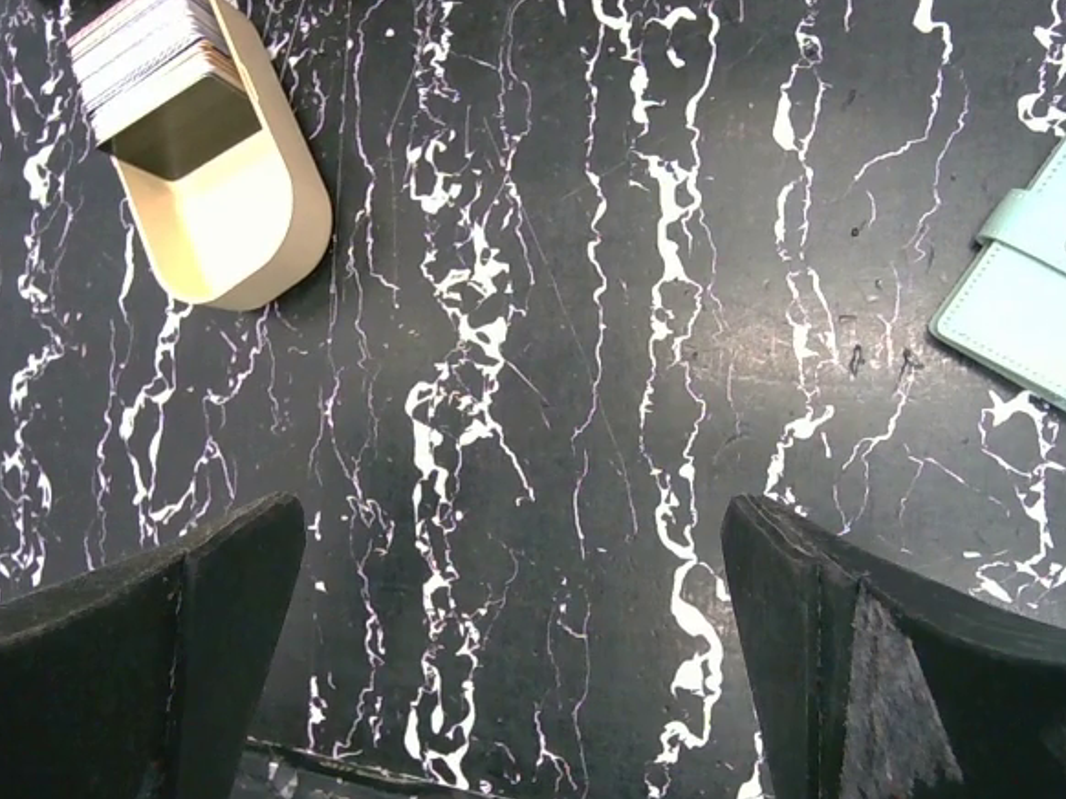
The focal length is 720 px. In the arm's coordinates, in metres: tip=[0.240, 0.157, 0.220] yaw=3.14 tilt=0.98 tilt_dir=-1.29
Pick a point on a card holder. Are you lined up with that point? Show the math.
Card holder: pixel (1039, 308)
Going straight down, the gripper lands at: (689, 477)
Gap right in the picture ≈ 0.141 m
Gap up in the picture ≈ 0.067 m
Picture right, in the arm's axes = (cos(yaw), sin(yaw)) = (cos(3.14), sin(3.14)) = (-1.000, 0.002)
Picture up, in the arm's axes = (-sin(yaw), cos(yaw)) = (-0.002, -1.000)
Move = gap right × picture right + gap up × picture up = 0.141 × (-1.000, 0.002) + 0.067 × (-0.002, -1.000) = (-0.141, -0.067) m
Goal = tip + move = (0.240, 0.157) + (-0.141, -0.067) = (0.099, 0.090) m
Length of the move = √((-0.141)² + (-0.067)²) = 0.156 m
Lined up (within 0.02 m)? 0.156 ≥ 0.02, so no
